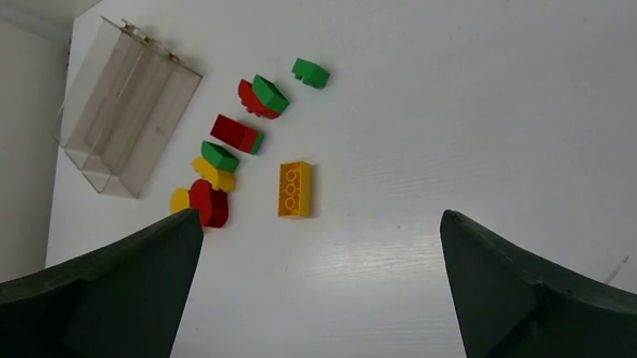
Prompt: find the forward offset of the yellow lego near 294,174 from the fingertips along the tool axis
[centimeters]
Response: 22.6 cm

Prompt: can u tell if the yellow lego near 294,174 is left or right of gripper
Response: left

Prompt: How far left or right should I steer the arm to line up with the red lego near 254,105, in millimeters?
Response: left: 99 mm

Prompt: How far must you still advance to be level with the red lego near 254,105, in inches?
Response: 12.5 in

